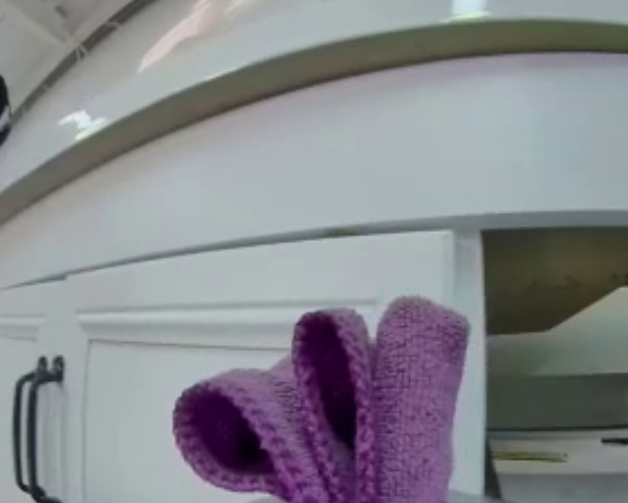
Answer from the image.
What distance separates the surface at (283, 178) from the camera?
about 17.7 centimeters
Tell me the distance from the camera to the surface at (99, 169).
about 28.0 centimeters
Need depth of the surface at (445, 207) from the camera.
about 13.3 centimeters
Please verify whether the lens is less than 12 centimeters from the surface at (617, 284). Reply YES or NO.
NO
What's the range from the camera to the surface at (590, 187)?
about 10.9 centimeters
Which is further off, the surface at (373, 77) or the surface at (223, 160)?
the surface at (223, 160)
